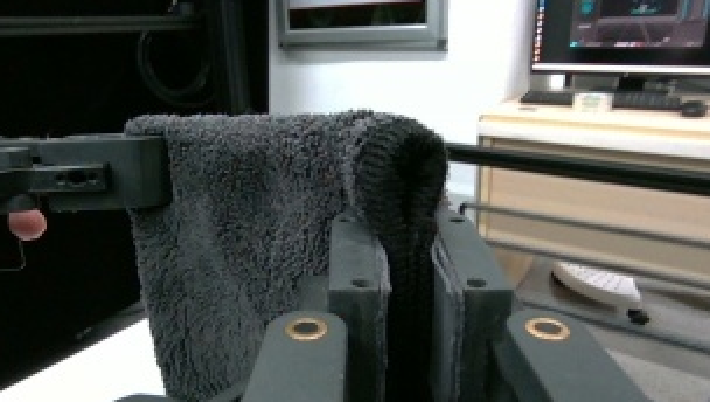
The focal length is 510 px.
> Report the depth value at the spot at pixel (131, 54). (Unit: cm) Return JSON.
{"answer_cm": 150.3}
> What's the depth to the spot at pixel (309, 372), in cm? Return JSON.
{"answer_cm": 6.0}
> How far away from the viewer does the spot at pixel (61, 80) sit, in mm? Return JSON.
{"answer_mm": 1361}
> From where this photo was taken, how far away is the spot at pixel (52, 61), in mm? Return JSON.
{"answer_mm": 1332}
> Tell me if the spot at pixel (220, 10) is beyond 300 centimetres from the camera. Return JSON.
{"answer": false}
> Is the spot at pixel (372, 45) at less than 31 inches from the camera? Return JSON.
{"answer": false}
